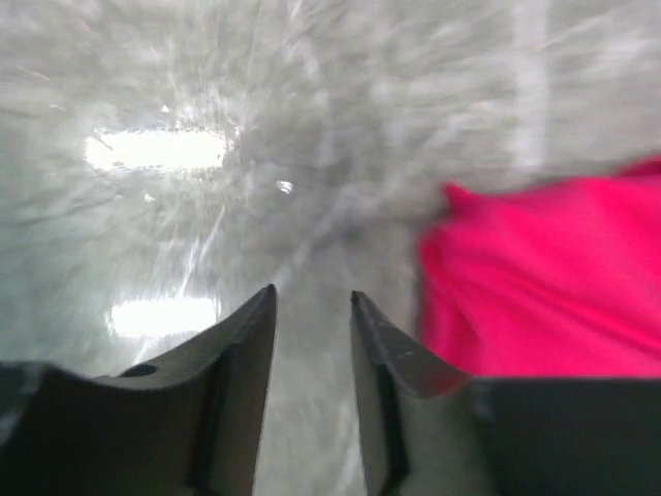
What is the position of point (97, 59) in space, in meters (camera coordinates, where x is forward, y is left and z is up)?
(0.187, 0.108, 0.090)

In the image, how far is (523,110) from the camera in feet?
0.759

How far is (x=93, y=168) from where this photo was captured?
19.7 cm

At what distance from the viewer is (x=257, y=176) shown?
21.2 centimetres

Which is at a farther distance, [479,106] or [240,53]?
[479,106]

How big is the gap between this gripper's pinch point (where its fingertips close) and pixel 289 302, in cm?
8.4

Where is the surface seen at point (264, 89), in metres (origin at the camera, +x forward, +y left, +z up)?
(0.204, 0.032, 0.082)

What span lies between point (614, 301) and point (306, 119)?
0.660ft

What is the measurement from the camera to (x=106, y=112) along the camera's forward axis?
19.3cm

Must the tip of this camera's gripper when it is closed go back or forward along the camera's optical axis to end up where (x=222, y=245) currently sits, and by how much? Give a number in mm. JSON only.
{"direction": "forward", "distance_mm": 67}

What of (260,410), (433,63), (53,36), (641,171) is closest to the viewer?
(260,410)

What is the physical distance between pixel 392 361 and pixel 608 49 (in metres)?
0.254

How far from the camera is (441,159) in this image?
0.229 metres

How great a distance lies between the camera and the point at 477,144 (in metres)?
0.231

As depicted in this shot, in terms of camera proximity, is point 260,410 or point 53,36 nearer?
point 260,410

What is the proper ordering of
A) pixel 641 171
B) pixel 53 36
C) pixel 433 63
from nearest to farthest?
pixel 53 36, pixel 433 63, pixel 641 171

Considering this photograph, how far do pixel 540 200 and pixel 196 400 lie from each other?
223 mm

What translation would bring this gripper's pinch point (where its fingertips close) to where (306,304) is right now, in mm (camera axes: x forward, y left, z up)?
(83, 7, -13)

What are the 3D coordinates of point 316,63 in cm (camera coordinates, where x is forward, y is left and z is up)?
(20.6, 0.6, 9.6)

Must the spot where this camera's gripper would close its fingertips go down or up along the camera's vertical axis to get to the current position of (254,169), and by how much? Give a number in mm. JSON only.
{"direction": "up", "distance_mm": 60}

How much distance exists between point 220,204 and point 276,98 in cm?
6.1

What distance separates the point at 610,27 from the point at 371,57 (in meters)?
0.144

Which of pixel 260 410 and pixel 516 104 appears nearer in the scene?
pixel 260 410

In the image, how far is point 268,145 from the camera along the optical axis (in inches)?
8.27

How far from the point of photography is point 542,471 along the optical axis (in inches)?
1.14

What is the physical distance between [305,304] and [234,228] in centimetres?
5.8

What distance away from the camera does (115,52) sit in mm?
188
